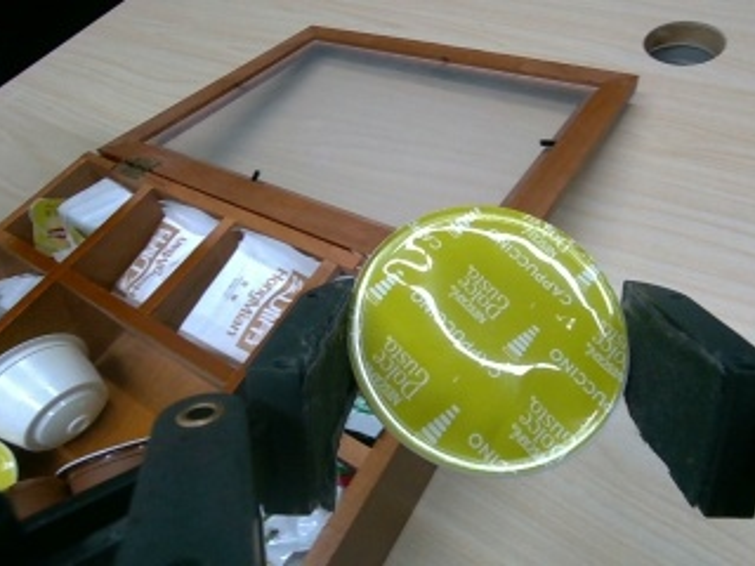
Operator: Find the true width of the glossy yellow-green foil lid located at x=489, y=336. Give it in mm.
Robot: around 46 mm
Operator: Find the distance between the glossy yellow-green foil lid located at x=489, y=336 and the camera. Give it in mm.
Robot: around 85 mm
